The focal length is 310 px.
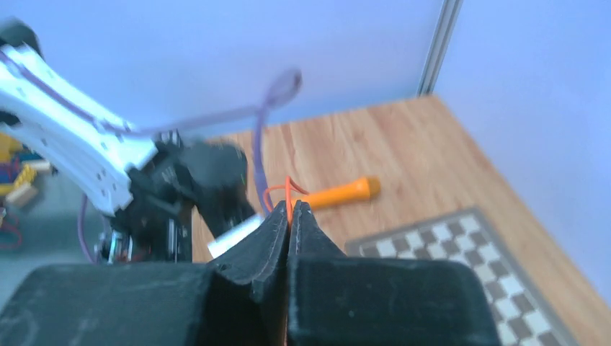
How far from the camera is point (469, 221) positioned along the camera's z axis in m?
0.612

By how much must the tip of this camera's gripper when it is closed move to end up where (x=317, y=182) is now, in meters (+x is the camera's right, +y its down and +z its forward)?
(0.041, 0.007, 0.571)

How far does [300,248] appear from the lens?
86 mm

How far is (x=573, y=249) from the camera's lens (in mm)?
567

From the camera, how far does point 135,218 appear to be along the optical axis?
0.532 meters

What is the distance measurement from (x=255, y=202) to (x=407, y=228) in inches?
12.81

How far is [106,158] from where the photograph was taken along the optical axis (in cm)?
33.6

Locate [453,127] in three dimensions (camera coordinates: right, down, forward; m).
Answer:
(0.396, -0.115, 0.806)

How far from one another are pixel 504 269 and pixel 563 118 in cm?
28.6

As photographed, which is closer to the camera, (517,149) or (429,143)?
(517,149)

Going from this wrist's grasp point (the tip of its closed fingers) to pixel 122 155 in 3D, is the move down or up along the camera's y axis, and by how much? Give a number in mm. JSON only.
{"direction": "up", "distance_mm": 36}

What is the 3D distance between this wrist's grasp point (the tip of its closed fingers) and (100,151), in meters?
0.286

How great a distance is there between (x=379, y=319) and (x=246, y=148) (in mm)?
788

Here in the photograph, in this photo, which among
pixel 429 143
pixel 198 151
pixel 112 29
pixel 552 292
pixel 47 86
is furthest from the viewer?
pixel 429 143

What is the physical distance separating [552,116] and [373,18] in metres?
0.420

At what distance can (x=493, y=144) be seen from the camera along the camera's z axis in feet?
2.342

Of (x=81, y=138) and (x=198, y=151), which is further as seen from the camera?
(x=81, y=138)

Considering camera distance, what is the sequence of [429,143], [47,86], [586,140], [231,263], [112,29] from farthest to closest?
[429,143] → [112,29] → [586,140] → [47,86] → [231,263]

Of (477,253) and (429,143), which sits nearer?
(477,253)

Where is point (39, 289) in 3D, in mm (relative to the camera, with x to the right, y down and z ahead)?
(-27, 12, 32)

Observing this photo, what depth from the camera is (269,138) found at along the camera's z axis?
0.815m

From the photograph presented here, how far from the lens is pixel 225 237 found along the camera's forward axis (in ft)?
1.056

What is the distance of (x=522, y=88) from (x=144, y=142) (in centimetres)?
67.8

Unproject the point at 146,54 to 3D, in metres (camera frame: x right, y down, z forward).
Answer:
(-0.339, -0.255, 0.669)

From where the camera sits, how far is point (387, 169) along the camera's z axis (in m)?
0.732

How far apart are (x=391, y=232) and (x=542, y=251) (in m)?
0.291

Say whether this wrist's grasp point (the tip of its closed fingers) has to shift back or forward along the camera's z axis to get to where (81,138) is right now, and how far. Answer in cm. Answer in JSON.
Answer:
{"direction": "forward", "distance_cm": 18.3}
